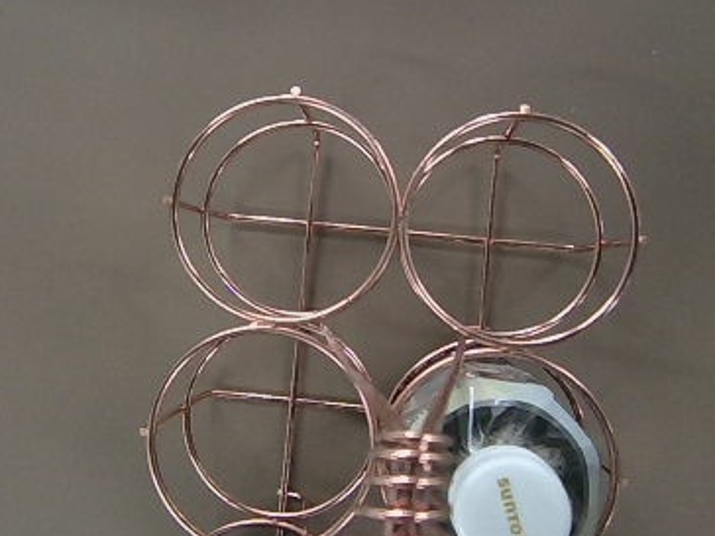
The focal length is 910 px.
How much is the distance from pixel column 409, row 38 to pixel column 164, row 401 in cm? Just the number.
Answer:
22.1
In this picture, how far from the camera is pixel column 462, row 20 in cm? Just the number.
Answer:
46.1
Say the depth of pixel column 234, row 83. [cm] Just the number.
Answer:
46.2
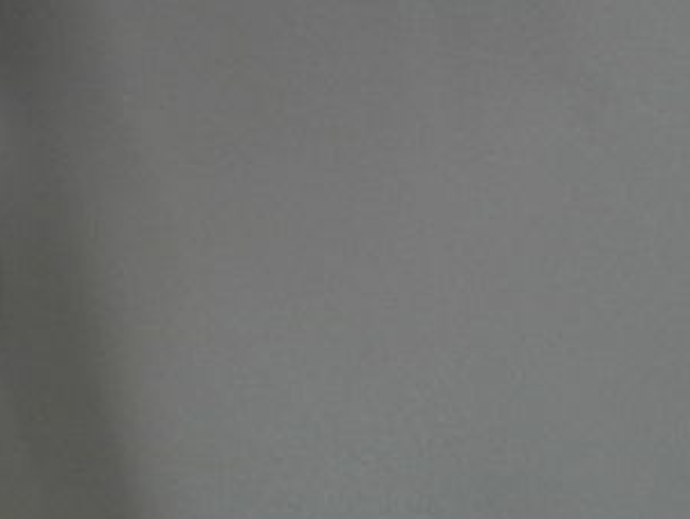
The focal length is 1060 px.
How much is the distance from pixel column 3, row 83 to pixel column 78, row 506 in cm? Just the number.
Answer:
15.6
In this picture, how far from the camera is pixel column 135, row 88 in cm? Just the number.
Answer:
36.7
Say the depth of pixel column 65, row 300. [cm] Just the number.
Answer:
37.7
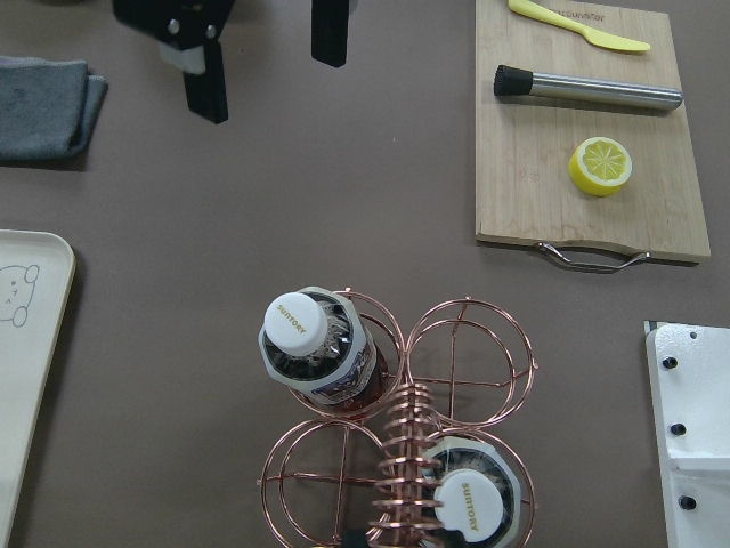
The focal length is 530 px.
How much is the distance from pixel column 556, row 301 to pixel column 175, row 323 in cm? Just the number.
Answer:
36.2
In this picture, how far from the camera is pixel column 564, row 513 in cm? Just the number.
Answer:
45.1
Say the depth of pixel column 691, row 47. [cm] Just the number.
Answer:
64.5
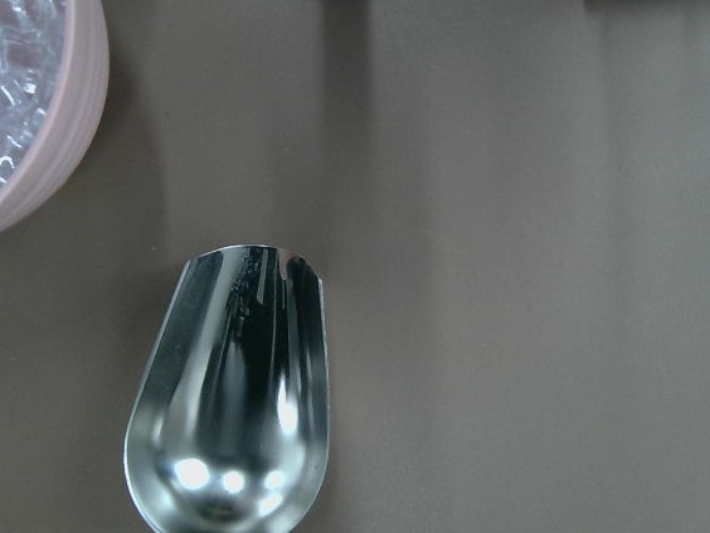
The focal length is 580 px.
How much is the distance from pixel column 349, row 510 to pixel column 412, row 40 in cm? Just the number.
Answer:
25.3
In this picture, how far from the camera is pixel column 623, row 174 in cm? Just the number.
Answer:
30.2
Say the depth of pixel column 412, row 40. [cm] Just the number.
Answer:
30.6
